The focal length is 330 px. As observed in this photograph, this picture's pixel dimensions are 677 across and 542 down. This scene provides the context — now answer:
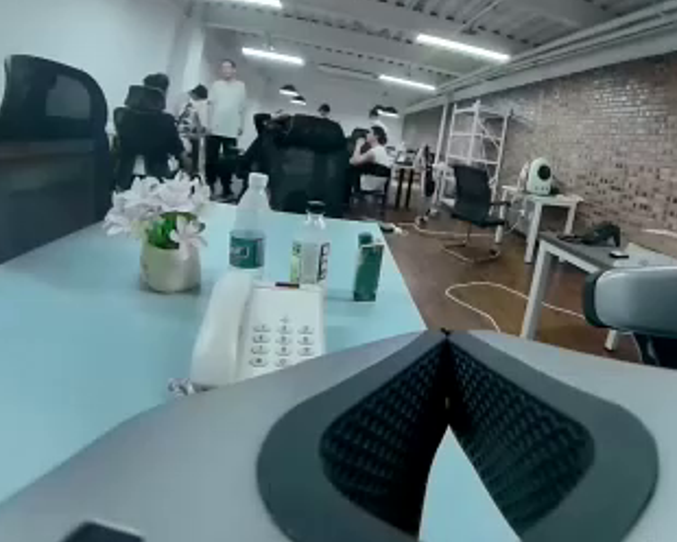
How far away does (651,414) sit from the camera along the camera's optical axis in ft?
0.160

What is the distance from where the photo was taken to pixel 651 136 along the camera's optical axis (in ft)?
6.294

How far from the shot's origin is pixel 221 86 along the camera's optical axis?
3.772m

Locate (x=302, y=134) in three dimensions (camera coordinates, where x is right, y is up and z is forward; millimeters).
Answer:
(-209, 670, 1618)

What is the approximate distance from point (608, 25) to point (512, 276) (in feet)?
8.669

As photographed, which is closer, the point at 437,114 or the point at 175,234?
the point at 175,234

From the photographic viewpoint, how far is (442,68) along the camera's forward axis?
4405 mm

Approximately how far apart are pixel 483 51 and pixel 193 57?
4.143 m

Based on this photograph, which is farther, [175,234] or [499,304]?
[499,304]

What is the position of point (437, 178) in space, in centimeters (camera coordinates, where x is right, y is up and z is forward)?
(151.4, 142.0, 487.4)

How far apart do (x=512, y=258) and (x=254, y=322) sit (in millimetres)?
3354

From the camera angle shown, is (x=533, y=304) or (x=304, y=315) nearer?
(x=304, y=315)

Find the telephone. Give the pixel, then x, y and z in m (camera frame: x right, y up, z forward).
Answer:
(260, 324), at (-0.107, -0.075, 0.492)

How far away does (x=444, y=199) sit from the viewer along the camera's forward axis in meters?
4.899

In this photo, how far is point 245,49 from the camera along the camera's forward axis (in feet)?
15.332

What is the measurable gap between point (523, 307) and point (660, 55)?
274.6 centimetres

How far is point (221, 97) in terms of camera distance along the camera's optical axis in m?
3.807

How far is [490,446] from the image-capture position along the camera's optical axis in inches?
3.58
